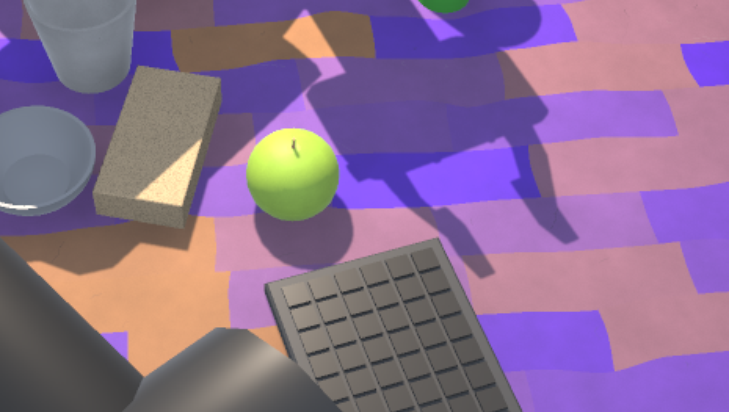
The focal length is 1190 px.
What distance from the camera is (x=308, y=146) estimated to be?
32.70 inches

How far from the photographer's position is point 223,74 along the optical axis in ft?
3.102

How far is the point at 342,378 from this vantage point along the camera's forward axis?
77.8 centimetres

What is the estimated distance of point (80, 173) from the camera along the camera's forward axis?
0.865 m

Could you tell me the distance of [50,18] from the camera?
0.916 meters

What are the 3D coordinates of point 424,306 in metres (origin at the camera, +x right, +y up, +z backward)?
(0.040, -0.068, -0.812)

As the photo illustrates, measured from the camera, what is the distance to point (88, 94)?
0.924 metres

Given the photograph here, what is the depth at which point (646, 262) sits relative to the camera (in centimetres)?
86.7

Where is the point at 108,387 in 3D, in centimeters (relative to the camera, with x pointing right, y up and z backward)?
(-6.3, -4.5, -28.9)

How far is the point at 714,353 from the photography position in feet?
2.713

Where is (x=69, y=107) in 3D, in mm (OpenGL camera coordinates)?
(-230, 77, -915)

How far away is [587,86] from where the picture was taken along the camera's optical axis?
3.157ft
